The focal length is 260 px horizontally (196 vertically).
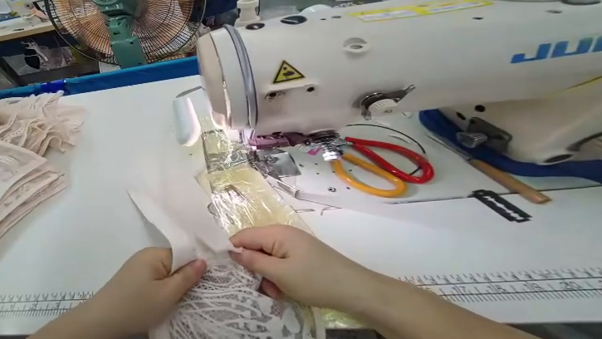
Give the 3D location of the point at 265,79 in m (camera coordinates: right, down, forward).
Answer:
(-0.017, -0.079, 0.179)

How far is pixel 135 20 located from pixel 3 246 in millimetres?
764

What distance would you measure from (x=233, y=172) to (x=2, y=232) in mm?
323

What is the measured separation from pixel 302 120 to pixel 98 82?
61.1 cm

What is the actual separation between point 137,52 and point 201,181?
1.817 feet

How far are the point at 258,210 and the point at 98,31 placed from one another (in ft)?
2.563

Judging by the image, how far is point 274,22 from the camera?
0.184 metres

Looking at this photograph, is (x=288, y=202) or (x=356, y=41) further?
(x=288, y=202)

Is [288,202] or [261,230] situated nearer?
[261,230]

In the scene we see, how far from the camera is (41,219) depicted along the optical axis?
0.279 meters

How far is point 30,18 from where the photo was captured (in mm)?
792

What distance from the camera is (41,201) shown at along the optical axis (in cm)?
28.6

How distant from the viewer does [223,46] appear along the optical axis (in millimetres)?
168

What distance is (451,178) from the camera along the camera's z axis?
0.422 m

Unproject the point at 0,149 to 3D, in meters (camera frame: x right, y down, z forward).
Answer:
(-0.409, -0.017, 0.248)

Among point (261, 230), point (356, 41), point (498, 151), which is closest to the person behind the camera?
point (356, 41)

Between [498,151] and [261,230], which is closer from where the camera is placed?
[261,230]

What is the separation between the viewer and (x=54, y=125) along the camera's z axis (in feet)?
1.058

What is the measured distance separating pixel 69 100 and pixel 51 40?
136.3 cm

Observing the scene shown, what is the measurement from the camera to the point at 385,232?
35.7 cm

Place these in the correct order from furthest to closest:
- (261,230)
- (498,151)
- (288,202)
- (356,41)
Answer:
(498,151) > (288,202) > (261,230) > (356,41)

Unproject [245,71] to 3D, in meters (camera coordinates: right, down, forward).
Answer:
(-0.030, -0.086, 0.173)

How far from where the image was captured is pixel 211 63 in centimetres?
16.7
